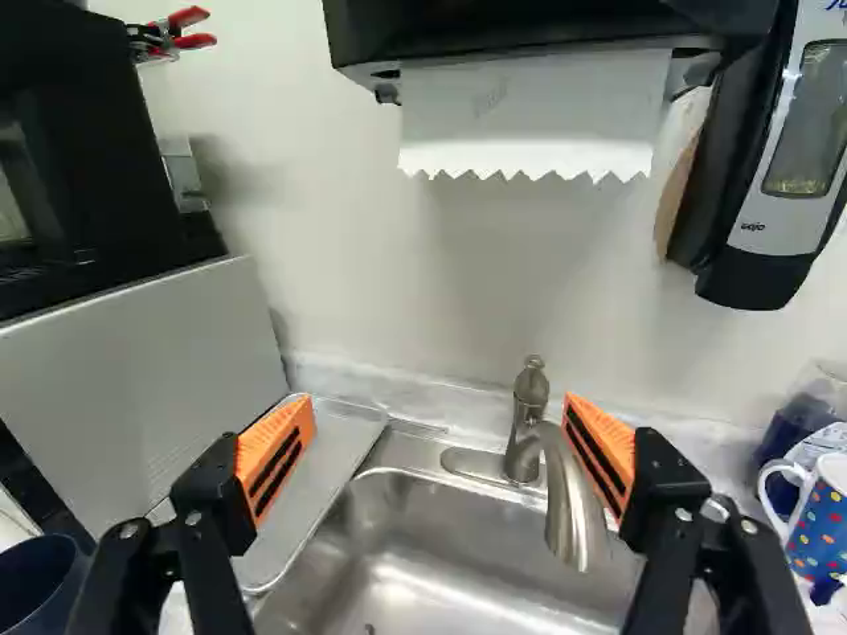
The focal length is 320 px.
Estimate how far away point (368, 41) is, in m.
0.228
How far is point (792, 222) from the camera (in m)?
0.291
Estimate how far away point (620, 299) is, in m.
0.460
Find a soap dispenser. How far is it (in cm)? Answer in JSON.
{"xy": [770, 199], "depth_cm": 29.0}
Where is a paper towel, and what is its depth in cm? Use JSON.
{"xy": [530, 111], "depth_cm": 24.2}
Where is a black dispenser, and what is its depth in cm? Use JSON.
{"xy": [530, 27], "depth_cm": 20.0}
